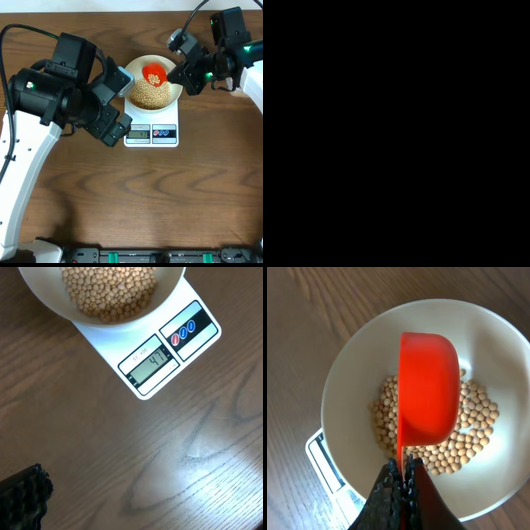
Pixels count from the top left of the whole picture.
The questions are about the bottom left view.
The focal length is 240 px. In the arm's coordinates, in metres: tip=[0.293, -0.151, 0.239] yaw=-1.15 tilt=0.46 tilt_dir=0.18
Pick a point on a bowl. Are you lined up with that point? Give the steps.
Bowl: pixel (52, 304)
Going straight down, the gripper lands at: (141, 420)
Error right in the picture ~ -0.093 m
Error up in the picture ~ 0.126 m
Picture right, in the arm's axes = (cos(yaw), sin(yaw)) = (cos(-1.15), sin(-1.15)) = (0.408, -0.913)
Picture up, in the arm's axes = (-sin(yaw), cos(yaw)) = (0.913, 0.408)
Move = error right * picture right + error up * picture up = -0.093 * (0.408, -0.913) + 0.126 * (0.913, 0.408) = (0.077, 0.136) m
New position = tip + move = (0.293, -0.151) + (0.077, 0.136) = (0.370, -0.015) m
Length of the move = sqrt(0.077**2 + 0.136**2) = 0.156 m
Lined up (within 0.02 m)? 0.156 >= 0.02, so no
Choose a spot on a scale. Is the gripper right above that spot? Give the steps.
Scale: pixel (197, 340)
Going straight down, the gripper lands at: (141, 420)
Error right in the picture ~ 0.075 m
Error up in the picture ~ 0.112 m
Picture right, in the arm's axes = (cos(yaw), sin(yaw)) = (cos(-1.15), sin(-1.15)) = (0.408, -0.913)
Picture up, in the arm's axes = (-sin(yaw), cos(yaw)) = (0.913, 0.408)
Move = error right * picture right + error up * picture up = 0.075 * (0.408, -0.913) + 0.112 * (0.913, 0.408) = (0.133, -0.023) m
New position = tip + move = (0.293, -0.151) + (0.133, -0.023) = (0.426, -0.174) m
Length of the move = sqrt(0.133**2 + (-0.023)**2) = 0.135 m
Lined up (within 0.02 m)? 0.135 >= 0.02, so no
